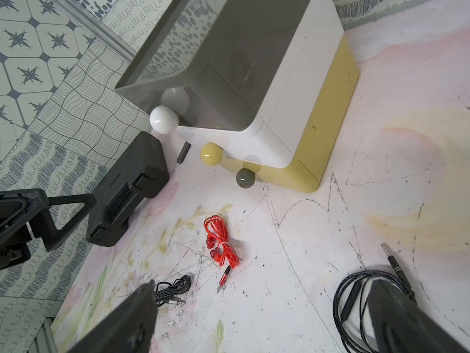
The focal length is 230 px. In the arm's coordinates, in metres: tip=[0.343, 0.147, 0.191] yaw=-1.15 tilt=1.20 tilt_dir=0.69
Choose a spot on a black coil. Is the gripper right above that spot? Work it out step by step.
Black coil: pixel (355, 317)
Spot straight below the gripper: (369, 326)
Error right in the image ≈ -0.010 m
Error up in the image ≈ 0.007 m
Image right, in the arm's axes = (cos(yaw), sin(yaw)) = (cos(-1.15), sin(-1.15)) = (0.408, -0.913)
Image up, in the arm's axes = (-sin(yaw), cos(yaw)) = (0.913, 0.408)
Move = error right × image right + error up × image up = -0.010 × (0.408, -0.913) + 0.007 × (0.913, 0.408) = (0.002, 0.012) m
New position = tip + move = (0.343, 0.147) + (0.002, 0.012) = (0.345, 0.159) m
Distance to move = √(0.002² + 0.012²) = 0.012 m
Lined up (within 0.02 m)? 0.012 < 0.02, so yes
